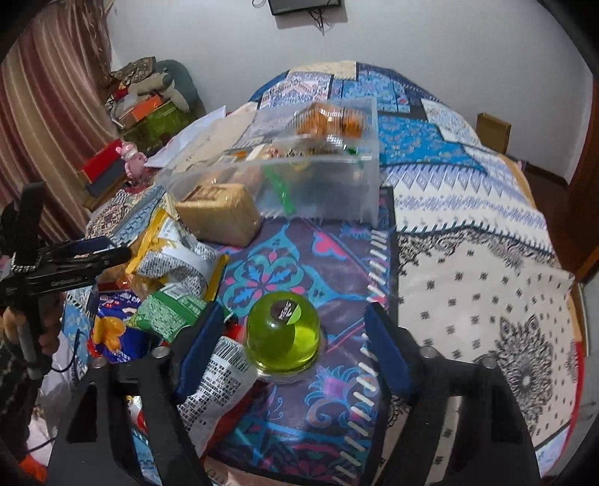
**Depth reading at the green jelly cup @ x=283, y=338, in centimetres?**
The depth is 11.8 cm.

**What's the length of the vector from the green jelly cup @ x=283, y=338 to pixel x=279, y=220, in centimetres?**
Just about 14.1 cm.

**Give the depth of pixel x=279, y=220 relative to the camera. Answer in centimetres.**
23.5 cm.

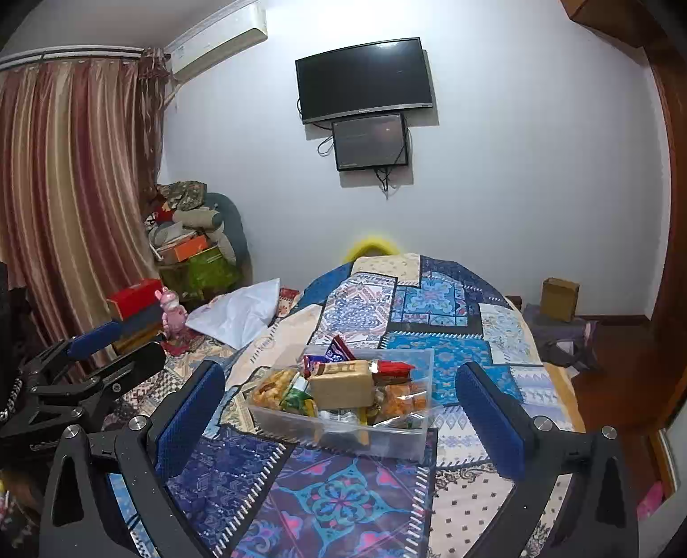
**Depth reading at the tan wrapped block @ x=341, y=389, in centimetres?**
The depth is 31.9 cm.

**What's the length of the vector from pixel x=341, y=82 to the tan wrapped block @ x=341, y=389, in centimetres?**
Just about 150.7 cm.

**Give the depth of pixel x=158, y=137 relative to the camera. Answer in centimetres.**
168.1 cm.

